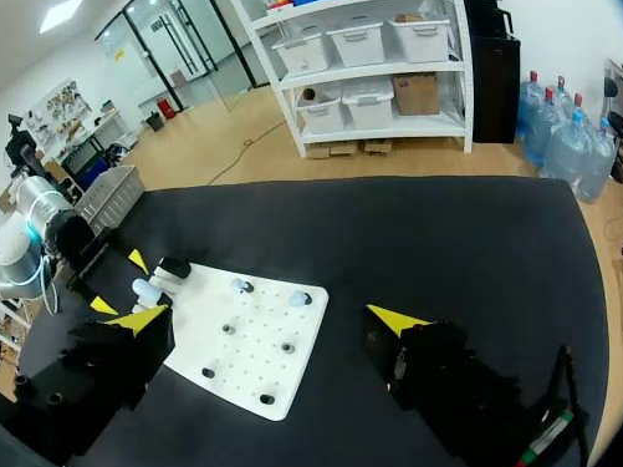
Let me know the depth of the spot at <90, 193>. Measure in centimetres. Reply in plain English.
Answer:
It's about 62.0cm away.
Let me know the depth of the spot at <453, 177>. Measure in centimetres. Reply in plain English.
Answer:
It's about 35.4cm away.
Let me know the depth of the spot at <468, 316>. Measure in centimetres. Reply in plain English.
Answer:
It's about 23.5cm away.
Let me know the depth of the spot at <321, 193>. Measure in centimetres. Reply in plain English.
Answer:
It's about 41.2cm away.
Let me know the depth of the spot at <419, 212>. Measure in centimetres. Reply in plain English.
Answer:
It's about 33.6cm away.
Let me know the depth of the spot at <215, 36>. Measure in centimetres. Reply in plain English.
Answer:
It's about 260.7cm away.
